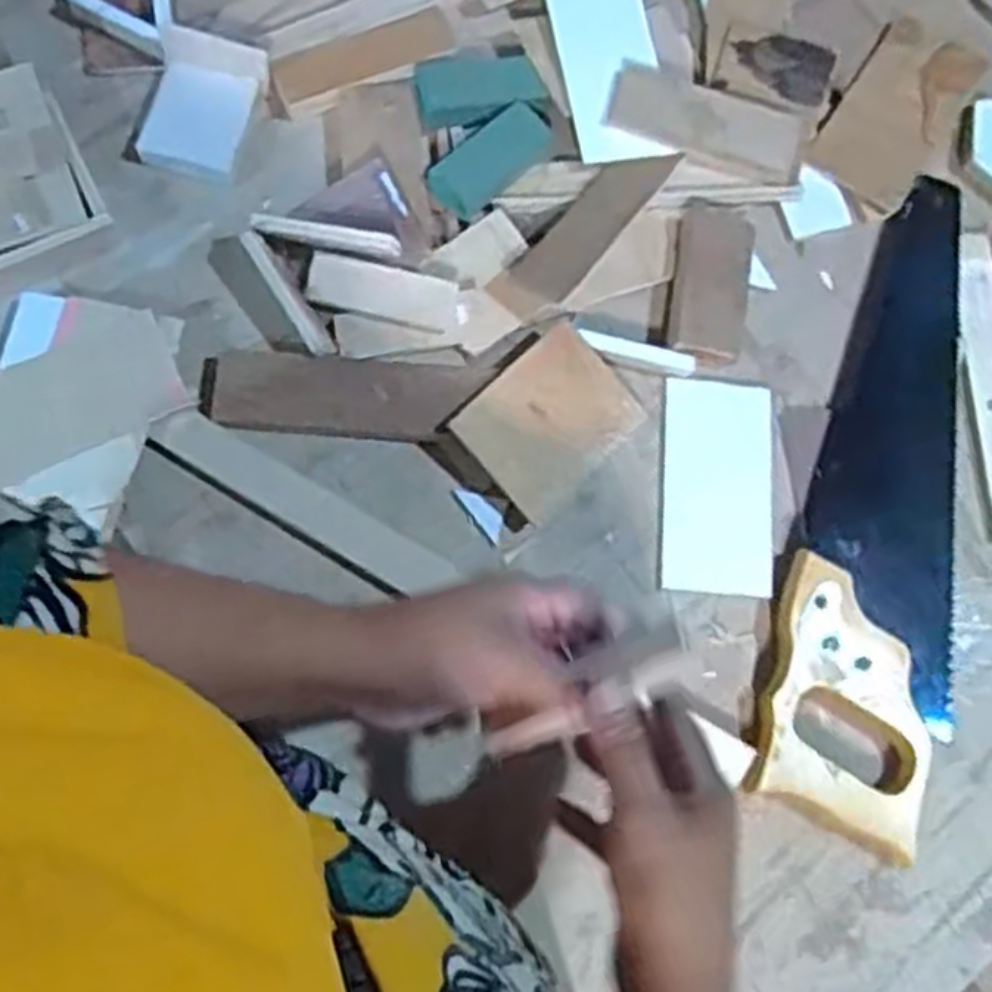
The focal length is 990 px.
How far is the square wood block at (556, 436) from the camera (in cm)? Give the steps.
Edges: (608, 363), (480, 490)
Physical size ≈ 10.8 cm
Size in the image = √((608 - 480)² + (490 - 363)²) = 180 px
Distance = focal length · physical size / size in the image = 990 · 10.8 / 180 = 59.4 cm
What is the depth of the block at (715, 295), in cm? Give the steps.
Edges: (720, 205), (702, 366)
Physical size ≈ 10.0 cm
Size in the image = √((720 - 702)² + (366 - 205)²) = 162 px
Distance = focal length · physical size / size in the image = 990 · 10.0 / 162 = 61.1 cm
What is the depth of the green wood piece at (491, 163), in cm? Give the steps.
Edges: (435, 206), (543, 116)
Physical size ≈ 8.9 cm
Size in the image = √((543 - 435)² + (206 - 116)²) = 141 px
Distance = focal length · physical size / size in the image = 990 · 8.9 / 141 = 62.5 cm
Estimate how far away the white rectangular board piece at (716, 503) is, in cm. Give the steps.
Edges: (718, 380), (716, 596)
Physical size ≈ 13.0 cm
Size in the image = √((718 - 716)² + (596 - 380)²) = 216 px
Distance = focal length · physical size / size in the image = 990 · 13.0 / 216 = 59.6 cm
